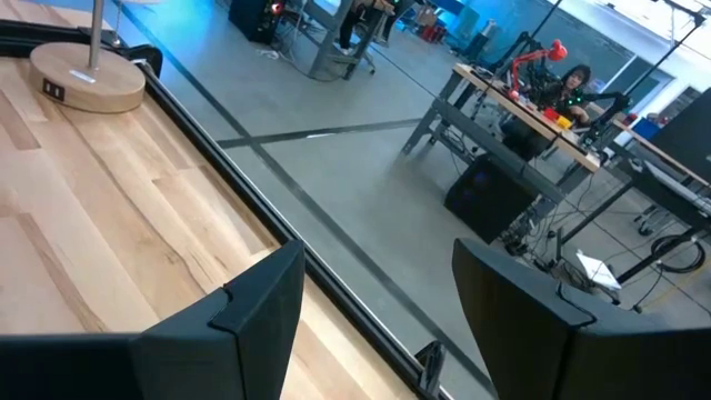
what's the real distance point column 408, row 59 to point column 441, row 337
[A] 199 centimeters [B] 403 centimeters
[B]

Give me the depth of point column 78, row 209.
[A] 40 centimeters [B] 125 centimeters [C] 71 centimeters
[A]

the depth at point column 660, row 301?
[A] 89 centimeters [B] 318 centimeters [C] 168 centimeters
[B]

Tell me the distance from the camera to point column 408, row 59.
[A] 818 centimeters [B] 488 centimeters [C] 291 centimeters [D] 174 centimeters
[B]

